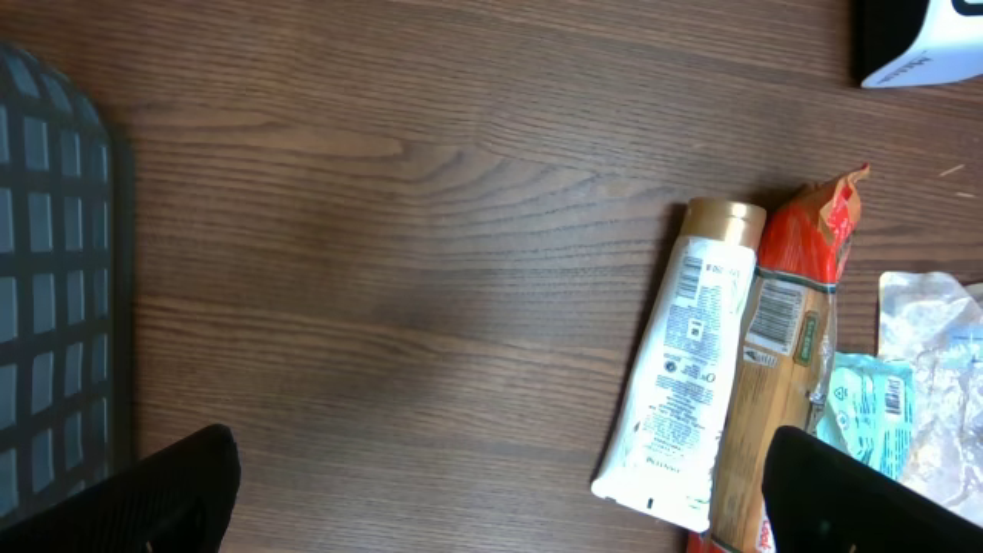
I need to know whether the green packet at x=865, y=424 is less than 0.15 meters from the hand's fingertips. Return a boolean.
False
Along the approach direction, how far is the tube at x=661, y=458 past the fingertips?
About 168 millimeters.
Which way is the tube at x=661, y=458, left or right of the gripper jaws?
The answer is right.
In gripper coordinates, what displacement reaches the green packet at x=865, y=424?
Move 252 millimeters right, 163 millimeters down and 186 millimeters forward.
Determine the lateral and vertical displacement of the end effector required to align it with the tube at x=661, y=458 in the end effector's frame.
In the gripper's own frame, pointing the fingers straight at the tube at x=661, y=458 calls for a shift of 109 millimeters right and 175 millimeters down.
